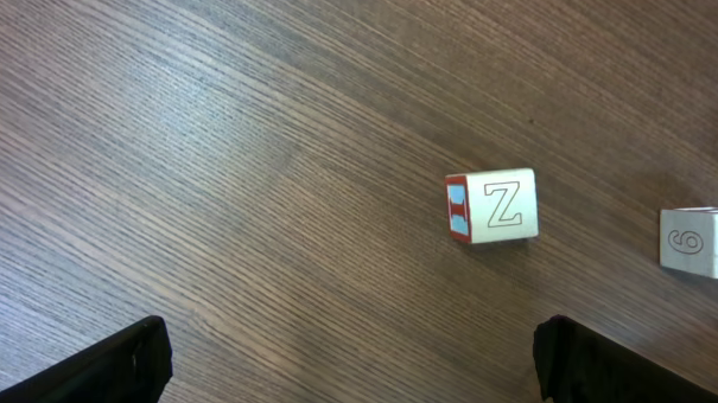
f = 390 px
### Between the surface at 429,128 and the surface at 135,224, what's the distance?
Around 15 cm

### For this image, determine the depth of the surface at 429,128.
Around 19 cm

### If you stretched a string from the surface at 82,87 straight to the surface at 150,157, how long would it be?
Around 4 cm

